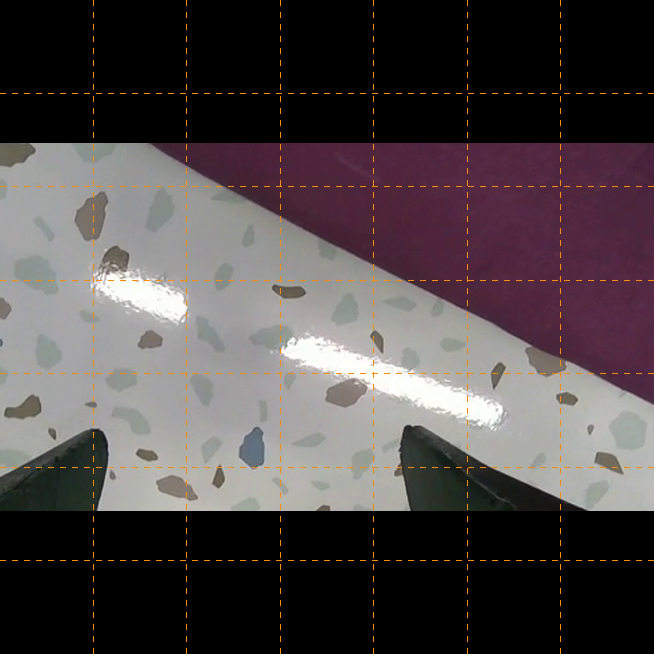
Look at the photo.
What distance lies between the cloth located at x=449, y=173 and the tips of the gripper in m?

0.131

